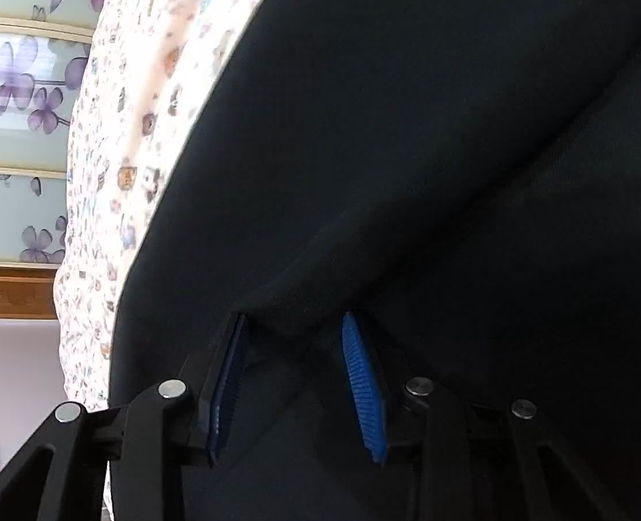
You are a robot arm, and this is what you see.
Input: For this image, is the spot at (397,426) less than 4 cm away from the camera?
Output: no
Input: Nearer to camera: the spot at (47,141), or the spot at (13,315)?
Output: The spot at (47,141), I think.
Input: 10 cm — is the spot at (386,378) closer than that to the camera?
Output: yes
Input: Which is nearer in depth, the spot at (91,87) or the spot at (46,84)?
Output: It's the spot at (91,87).
